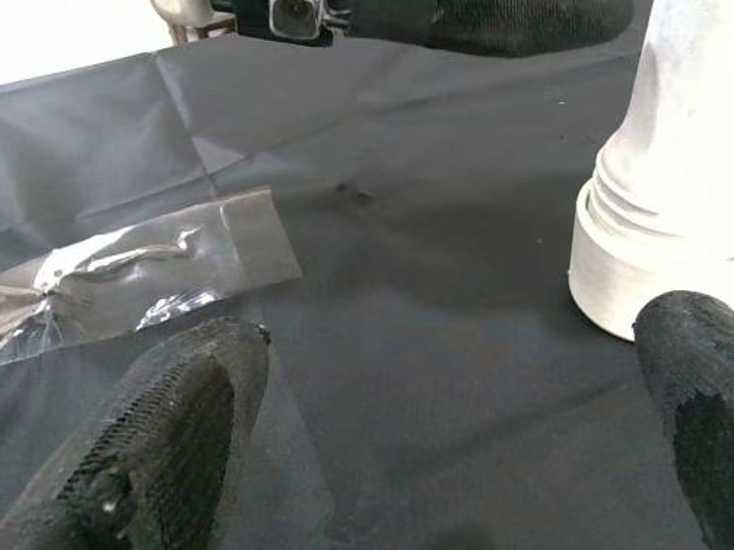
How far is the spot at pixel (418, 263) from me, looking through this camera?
~24.2 cm.
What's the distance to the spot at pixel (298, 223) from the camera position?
~26.8 cm.
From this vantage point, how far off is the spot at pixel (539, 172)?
~27.8 cm.
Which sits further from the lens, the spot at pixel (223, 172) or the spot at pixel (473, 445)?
The spot at pixel (223, 172).
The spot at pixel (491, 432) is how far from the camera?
~18.5 cm.
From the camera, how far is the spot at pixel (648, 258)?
~18.8 cm.
